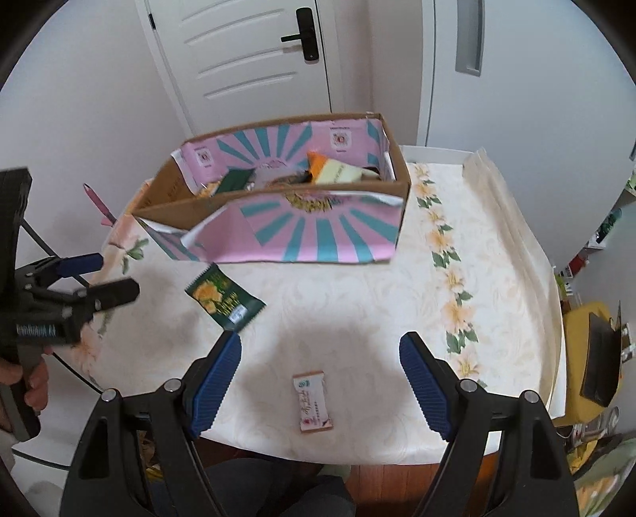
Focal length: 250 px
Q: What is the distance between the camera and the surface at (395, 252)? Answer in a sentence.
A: The surface at (395, 252) sits about 10.7 in away.
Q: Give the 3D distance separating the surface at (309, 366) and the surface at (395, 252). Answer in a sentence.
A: My estimate is 6.2 in.
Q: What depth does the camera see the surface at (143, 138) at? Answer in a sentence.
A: I'd say 30.3 in.
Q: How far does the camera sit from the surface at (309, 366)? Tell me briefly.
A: Roughly 8.5 in from the viewpoint.
